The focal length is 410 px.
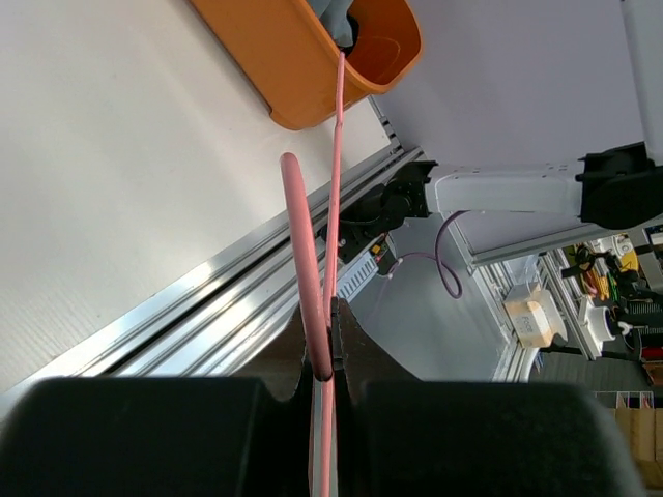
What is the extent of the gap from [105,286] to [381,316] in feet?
1.375

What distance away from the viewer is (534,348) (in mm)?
1035

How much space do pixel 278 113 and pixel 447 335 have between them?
20.51 inches

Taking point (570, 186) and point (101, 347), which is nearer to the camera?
point (101, 347)

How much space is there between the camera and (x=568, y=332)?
1.327 metres

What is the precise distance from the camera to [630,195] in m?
0.428

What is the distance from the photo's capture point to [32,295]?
35.2 cm

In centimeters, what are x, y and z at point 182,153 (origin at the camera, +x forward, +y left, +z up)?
(49.1, 18.3, 12.0)

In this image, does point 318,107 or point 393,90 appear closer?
point 318,107

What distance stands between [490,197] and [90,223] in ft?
1.525

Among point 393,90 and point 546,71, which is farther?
point 393,90

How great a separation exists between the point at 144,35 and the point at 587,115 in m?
0.720

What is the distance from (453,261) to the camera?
892 mm

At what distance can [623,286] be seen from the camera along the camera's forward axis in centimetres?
123.6

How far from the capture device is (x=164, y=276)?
437mm

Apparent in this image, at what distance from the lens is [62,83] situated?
41.3 centimetres

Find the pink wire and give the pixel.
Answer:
(311, 269)

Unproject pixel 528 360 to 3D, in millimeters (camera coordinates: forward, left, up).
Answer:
(1035, -505, -280)
